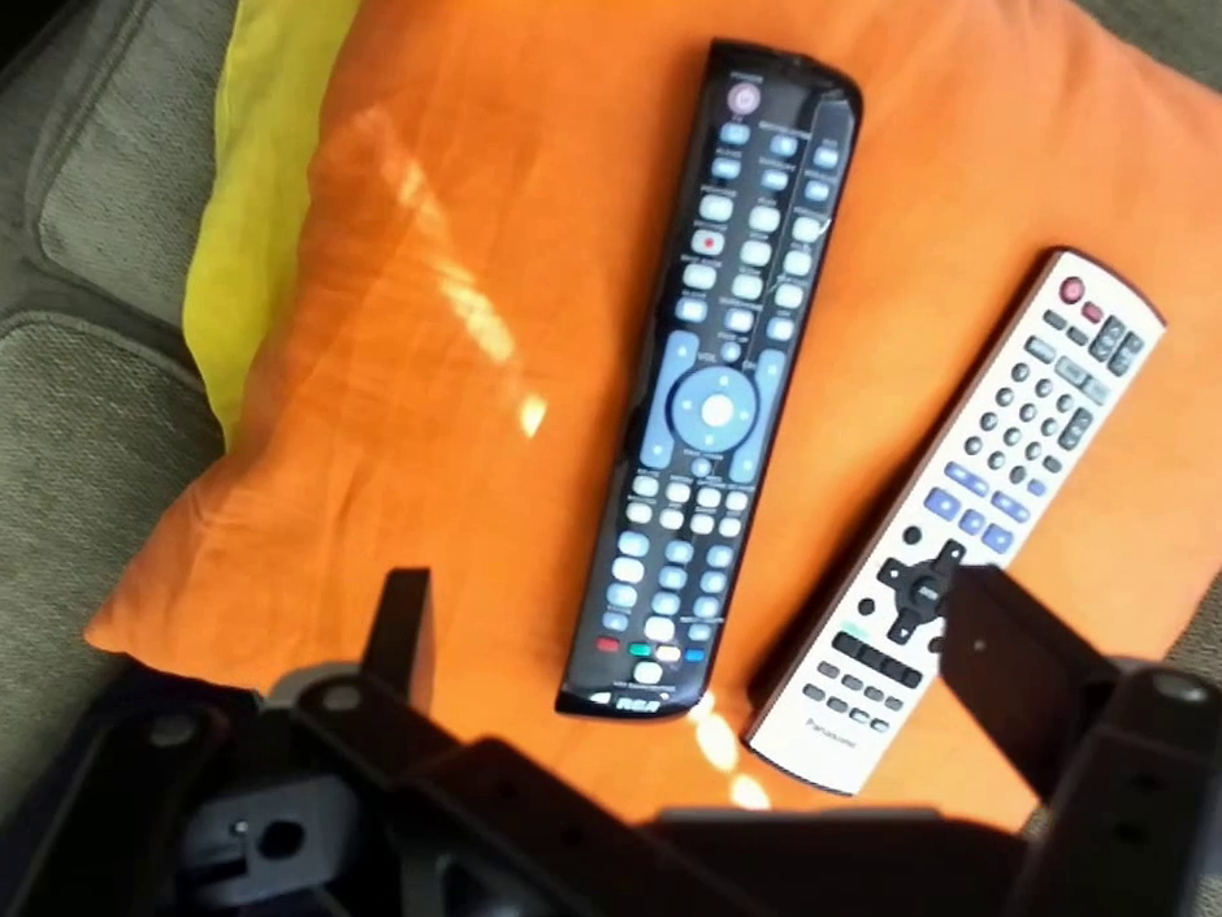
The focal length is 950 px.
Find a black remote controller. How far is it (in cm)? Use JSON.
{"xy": [765, 167], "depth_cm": 26.4}
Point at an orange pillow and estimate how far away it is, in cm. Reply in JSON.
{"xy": [424, 450], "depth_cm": 31.4}
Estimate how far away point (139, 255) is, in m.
0.494
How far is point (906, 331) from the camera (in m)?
0.305
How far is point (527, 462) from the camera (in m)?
0.310
